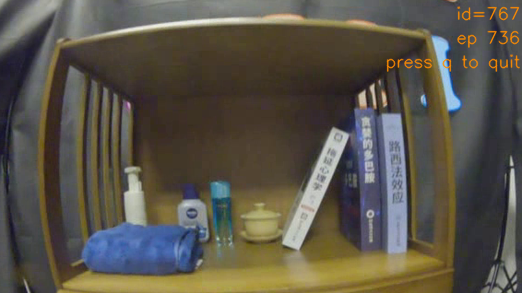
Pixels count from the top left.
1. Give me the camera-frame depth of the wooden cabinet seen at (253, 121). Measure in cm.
71.1 cm
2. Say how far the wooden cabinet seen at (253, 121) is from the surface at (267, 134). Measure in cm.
4.7 cm
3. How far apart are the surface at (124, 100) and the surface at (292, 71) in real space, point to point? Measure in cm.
39.1 cm
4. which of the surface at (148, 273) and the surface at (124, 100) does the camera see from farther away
The surface at (124, 100)
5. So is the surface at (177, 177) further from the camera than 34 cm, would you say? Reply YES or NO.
YES
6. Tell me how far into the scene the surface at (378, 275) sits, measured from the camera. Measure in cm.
32.6 cm
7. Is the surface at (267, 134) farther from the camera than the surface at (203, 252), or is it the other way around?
The surface at (267, 134)
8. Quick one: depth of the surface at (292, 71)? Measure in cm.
57.7 cm
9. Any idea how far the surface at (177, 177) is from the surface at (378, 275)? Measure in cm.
50.7 cm
